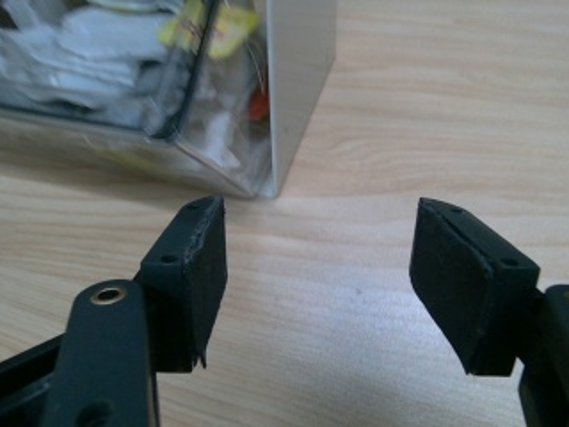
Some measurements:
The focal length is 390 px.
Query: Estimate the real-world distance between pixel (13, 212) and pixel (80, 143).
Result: 6.5 centimetres
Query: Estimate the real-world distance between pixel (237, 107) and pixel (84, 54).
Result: 6.0 centimetres
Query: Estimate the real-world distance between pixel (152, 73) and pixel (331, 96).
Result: 11.8 centimetres
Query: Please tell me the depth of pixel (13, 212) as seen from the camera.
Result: 19.7 centimetres
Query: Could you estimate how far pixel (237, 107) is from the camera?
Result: 16.6 centimetres
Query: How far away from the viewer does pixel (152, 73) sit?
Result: 14.2 centimetres
